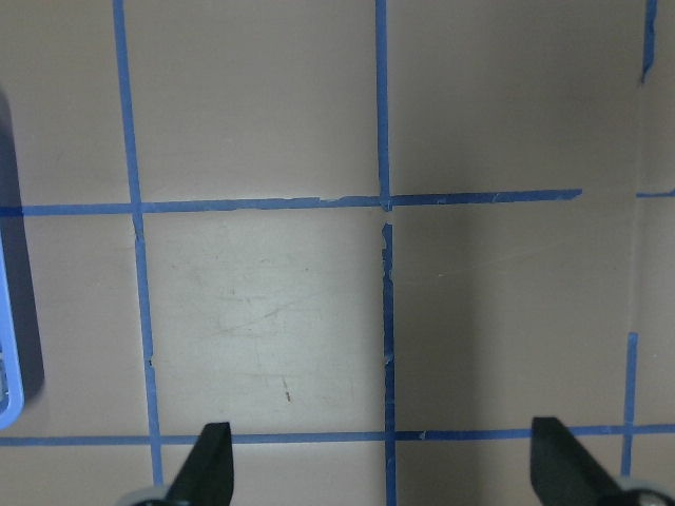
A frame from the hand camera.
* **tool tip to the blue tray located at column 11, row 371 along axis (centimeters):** 29.4
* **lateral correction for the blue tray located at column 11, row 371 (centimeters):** 32.9 to the left
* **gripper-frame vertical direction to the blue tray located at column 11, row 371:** down
